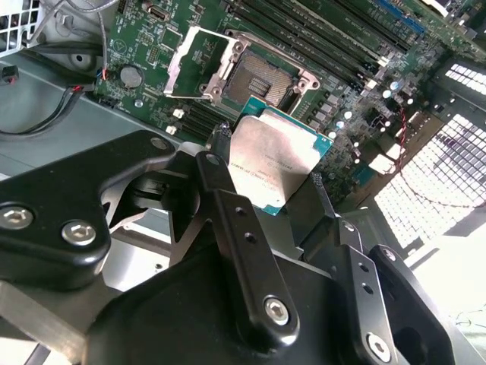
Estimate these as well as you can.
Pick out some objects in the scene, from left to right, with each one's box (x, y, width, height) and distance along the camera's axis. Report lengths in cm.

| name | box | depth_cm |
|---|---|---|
| black cable | [0, 87, 84, 54] | 24.7 |
| black cable | [18, 49, 75, 35] | 30.4 |
| black cable | [30, 42, 73, 15] | 28.9 |
| green computer motherboard | [96, 0, 390, 203] | 28.4 |
| metal CPU socket bracket | [164, 26, 156, 90] | 26.9 |
| black RAM slot | [234, 5, 127, 79] | 28.0 |
| black RAM slot | [244, 0, 129, 77] | 26.0 |
| black RAM slot | [267, 0, 106, 65] | 26.5 |

